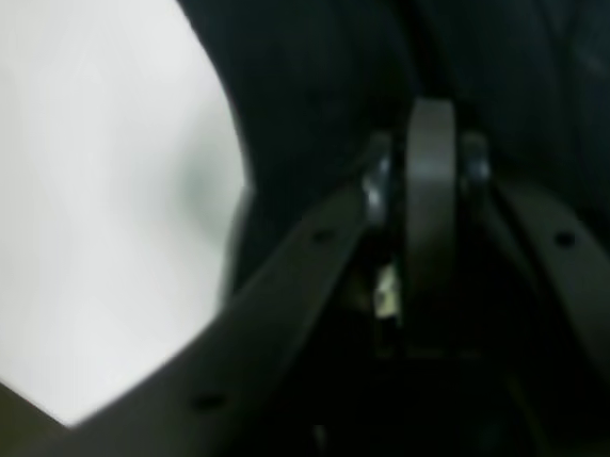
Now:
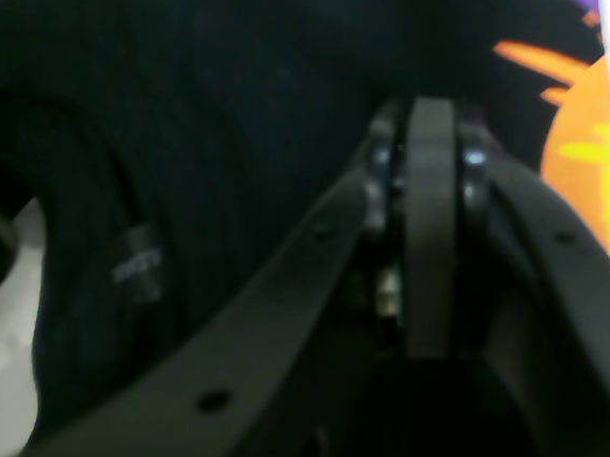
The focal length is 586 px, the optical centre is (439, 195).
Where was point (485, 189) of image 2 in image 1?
on the gripper
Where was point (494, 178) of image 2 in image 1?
on the gripper
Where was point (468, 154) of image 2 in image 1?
on the gripper
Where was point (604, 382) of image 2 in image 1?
on the gripper
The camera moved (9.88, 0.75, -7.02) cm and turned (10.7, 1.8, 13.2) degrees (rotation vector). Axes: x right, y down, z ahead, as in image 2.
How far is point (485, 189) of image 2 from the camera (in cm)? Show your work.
In image 1: it moves with the camera, so can't triangulate
Estimated depth ≈ 9.6 cm
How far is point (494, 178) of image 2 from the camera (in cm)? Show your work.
In image 1: it moves with the camera, so can't triangulate
Estimated depth ≈ 9.7 cm
